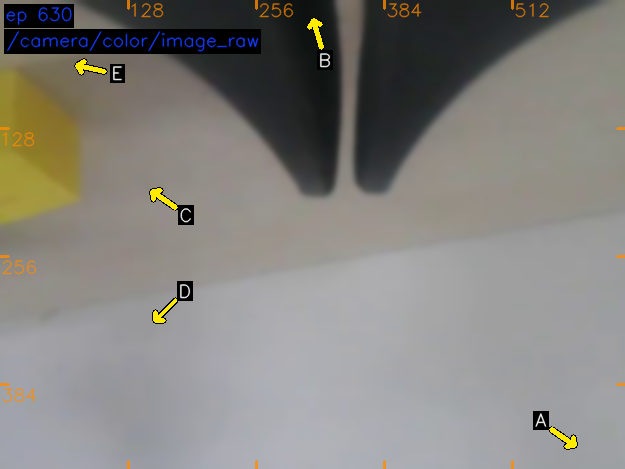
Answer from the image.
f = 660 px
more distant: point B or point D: Point D.
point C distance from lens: 55.1 centimetres.
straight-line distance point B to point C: 49.4 centimetres.
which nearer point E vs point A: Point E.
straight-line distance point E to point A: 48.1 centimetres.
